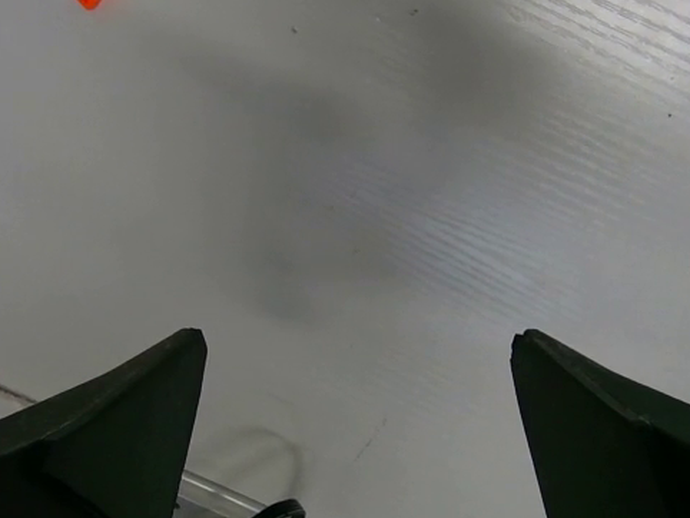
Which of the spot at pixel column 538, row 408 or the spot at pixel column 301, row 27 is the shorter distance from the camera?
The spot at pixel column 538, row 408
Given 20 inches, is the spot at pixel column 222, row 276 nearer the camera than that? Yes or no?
Yes
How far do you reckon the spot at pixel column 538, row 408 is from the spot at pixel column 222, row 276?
6.1 inches
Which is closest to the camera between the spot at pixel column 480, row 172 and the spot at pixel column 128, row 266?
The spot at pixel column 480, row 172
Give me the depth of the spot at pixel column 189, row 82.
8.2 inches
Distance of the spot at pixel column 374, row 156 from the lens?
8.1 inches
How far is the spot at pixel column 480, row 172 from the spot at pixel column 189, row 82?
4.4 inches
